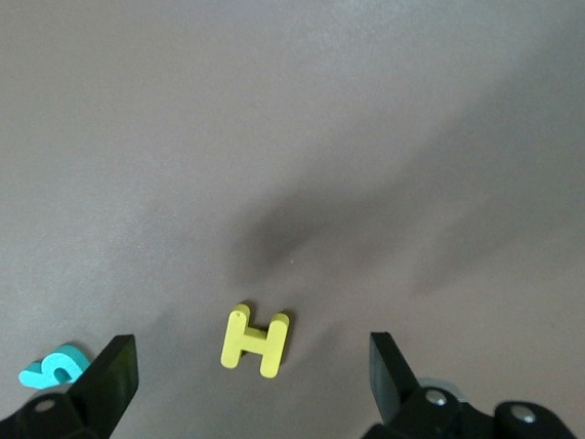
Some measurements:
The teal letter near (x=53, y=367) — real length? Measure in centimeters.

It measures roughly 3.4 centimeters.

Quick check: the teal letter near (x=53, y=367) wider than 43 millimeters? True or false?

false

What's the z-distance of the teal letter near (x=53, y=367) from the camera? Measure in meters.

The camera is 0.207 meters from the teal letter near (x=53, y=367).

